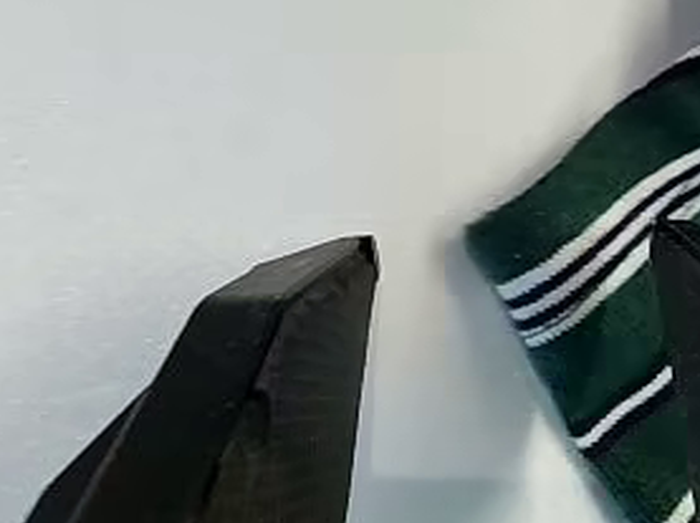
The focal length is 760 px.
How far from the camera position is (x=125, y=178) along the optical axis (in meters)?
0.114

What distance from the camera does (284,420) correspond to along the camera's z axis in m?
0.073

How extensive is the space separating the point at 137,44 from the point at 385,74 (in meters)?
0.037

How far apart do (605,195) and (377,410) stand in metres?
0.049

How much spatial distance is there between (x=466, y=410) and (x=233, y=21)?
0.070 meters

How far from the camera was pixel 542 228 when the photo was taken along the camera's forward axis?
118 mm

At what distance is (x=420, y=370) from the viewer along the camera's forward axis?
119mm

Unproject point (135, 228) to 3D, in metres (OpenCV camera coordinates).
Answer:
(-0.029, -0.005, 0.113)

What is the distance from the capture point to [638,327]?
0.117 m

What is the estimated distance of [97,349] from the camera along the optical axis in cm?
11.0

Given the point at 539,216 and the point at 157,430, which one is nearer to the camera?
the point at 157,430

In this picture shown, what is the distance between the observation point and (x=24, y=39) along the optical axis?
0.375 ft

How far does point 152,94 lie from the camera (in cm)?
11.6

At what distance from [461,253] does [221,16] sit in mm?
52

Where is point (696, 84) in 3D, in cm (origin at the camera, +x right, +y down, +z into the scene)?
(6.0, -3.1, 12.5)

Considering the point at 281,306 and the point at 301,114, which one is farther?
the point at 301,114

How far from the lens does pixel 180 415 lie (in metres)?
0.067

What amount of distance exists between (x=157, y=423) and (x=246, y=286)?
0.018 meters

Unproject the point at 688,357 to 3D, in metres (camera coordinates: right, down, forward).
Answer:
(0.037, 0.011, 0.081)

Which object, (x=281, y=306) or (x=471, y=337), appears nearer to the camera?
(x=281, y=306)

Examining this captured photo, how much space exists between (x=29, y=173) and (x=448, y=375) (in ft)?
0.217
